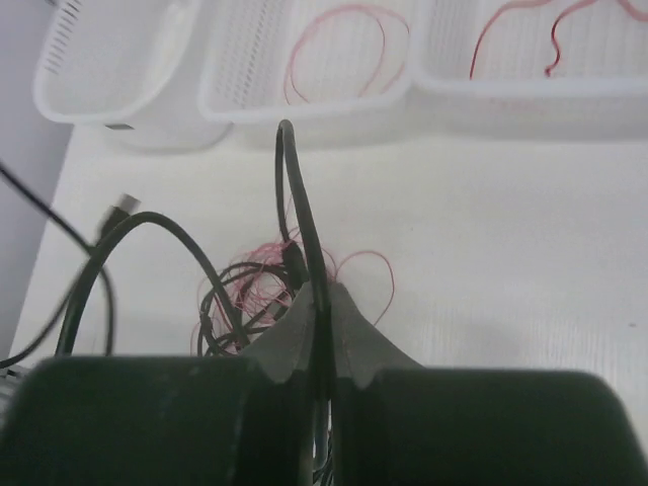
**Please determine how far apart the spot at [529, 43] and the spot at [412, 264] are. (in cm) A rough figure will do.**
The distance is about 27 cm.

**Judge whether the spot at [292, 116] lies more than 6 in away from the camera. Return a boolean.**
True

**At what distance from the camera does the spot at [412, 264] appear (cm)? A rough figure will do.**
43 cm, roughly.

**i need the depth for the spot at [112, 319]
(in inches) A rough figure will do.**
It's about 23 in away.

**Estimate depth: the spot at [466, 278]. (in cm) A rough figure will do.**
Around 40 cm.

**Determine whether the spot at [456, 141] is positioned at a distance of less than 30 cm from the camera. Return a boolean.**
False

